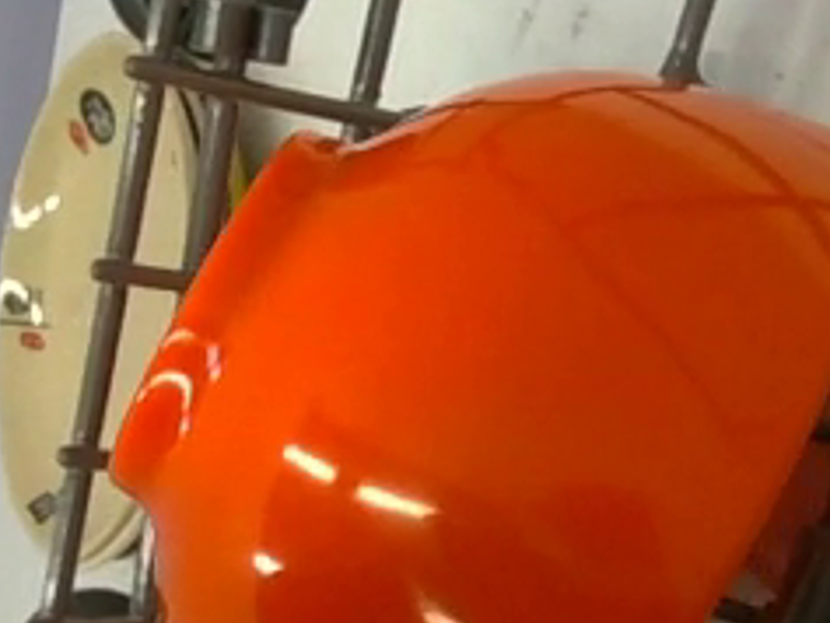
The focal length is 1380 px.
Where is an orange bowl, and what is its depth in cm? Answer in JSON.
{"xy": [485, 390], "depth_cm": 11.8}
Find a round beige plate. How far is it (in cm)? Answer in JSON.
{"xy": [71, 162], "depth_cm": 43.8}
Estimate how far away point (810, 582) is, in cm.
18.6
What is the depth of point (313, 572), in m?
0.119
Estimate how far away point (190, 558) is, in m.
0.129
